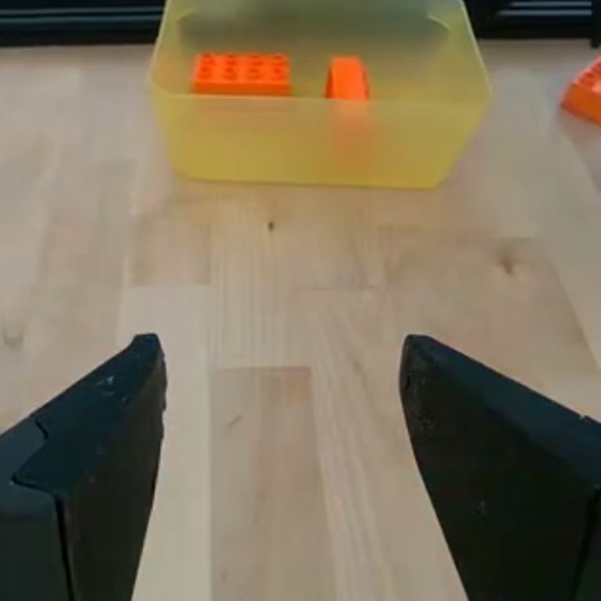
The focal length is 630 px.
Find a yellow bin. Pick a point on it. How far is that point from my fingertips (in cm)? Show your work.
Where the fingertips would meet: at (283, 377), depth ≈ 11.0 cm
Yellow bin: at (304, 138), depth ≈ 34.8 cm
Forward = object depth - fingertip depth = 34.8 - 11.0 = 23.8 cm
Right of the fingertips ≈ 3.4 cm
Down from the fingertips ≈ -9.1 cm
Straight-line distance = sqrt(forward^2 + right^2 + down^2) = sqrt(23.8^2 + 3.4^2 + (-9.1)^2) = 25.7 cm
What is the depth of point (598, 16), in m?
0.34
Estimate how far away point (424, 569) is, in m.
0.24
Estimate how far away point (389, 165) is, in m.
0.36
